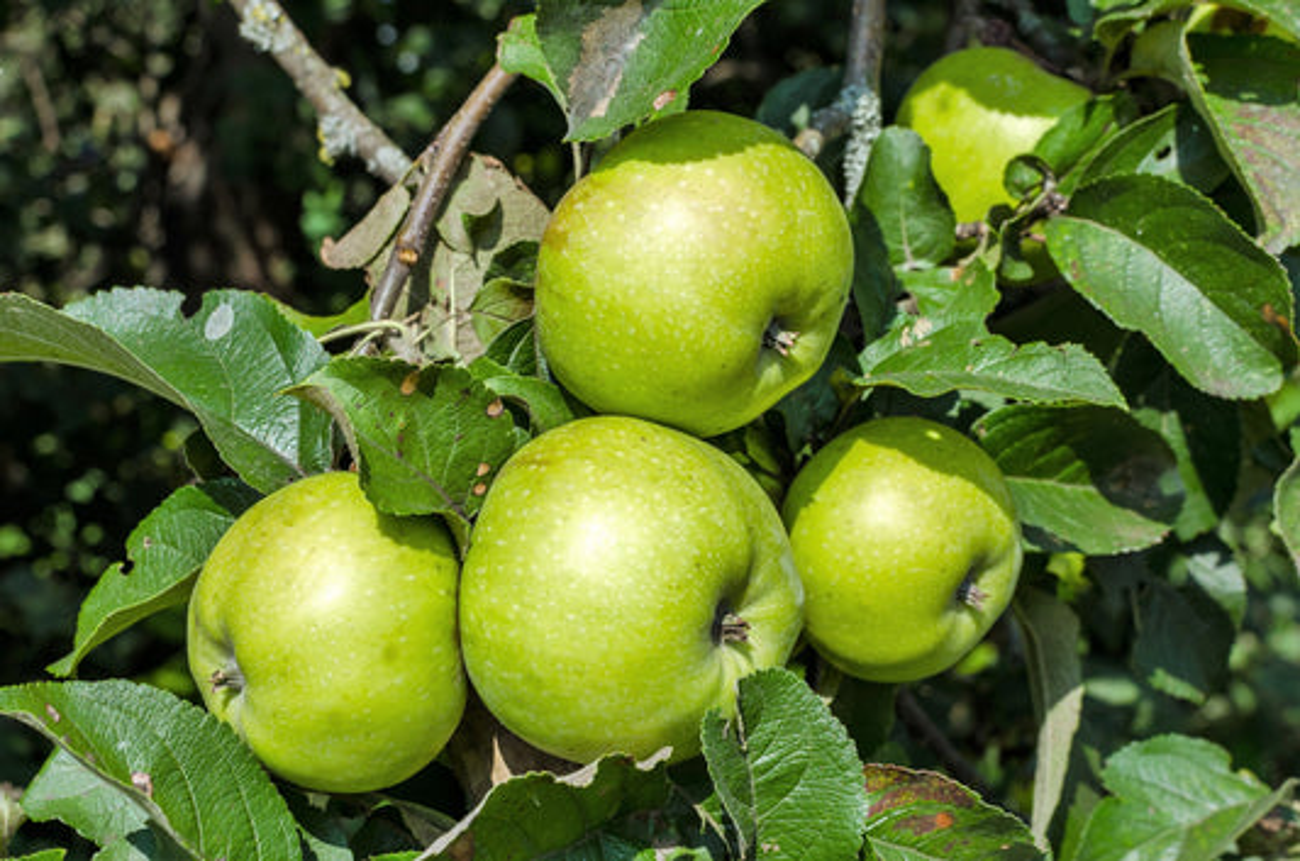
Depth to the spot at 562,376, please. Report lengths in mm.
446 millimetres
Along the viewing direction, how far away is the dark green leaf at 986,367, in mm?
446 millimetres
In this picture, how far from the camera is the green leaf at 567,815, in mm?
413 millimetres
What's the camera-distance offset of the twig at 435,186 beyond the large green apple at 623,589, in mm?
78 millimetres
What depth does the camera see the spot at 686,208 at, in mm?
426 millimetres
